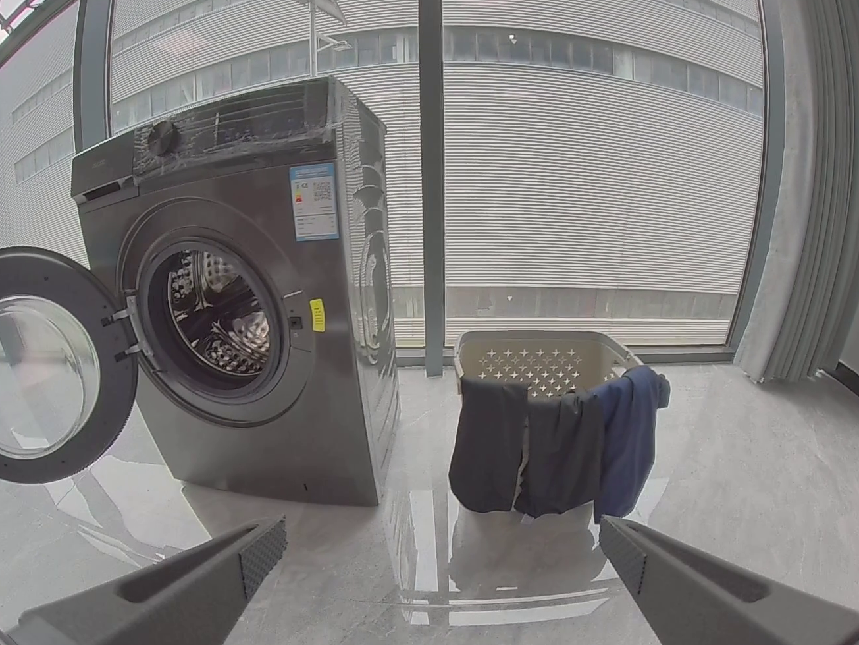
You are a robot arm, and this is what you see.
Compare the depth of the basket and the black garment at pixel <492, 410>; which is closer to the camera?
The black garment, it seems.
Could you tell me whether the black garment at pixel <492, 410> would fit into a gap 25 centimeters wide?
yes
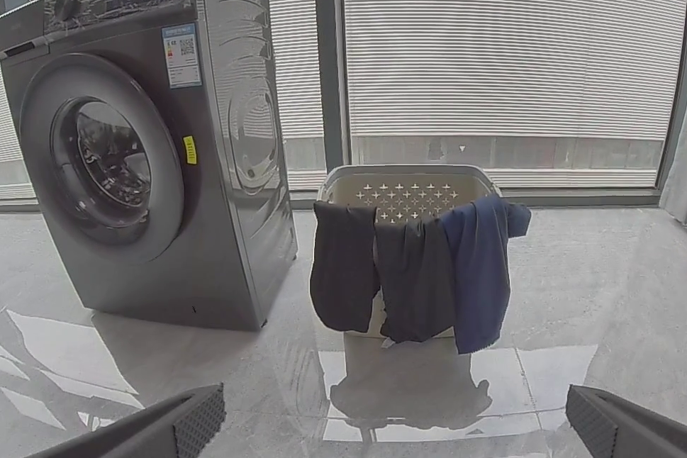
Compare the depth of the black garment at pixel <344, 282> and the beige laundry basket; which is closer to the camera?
The black garment, it seems.
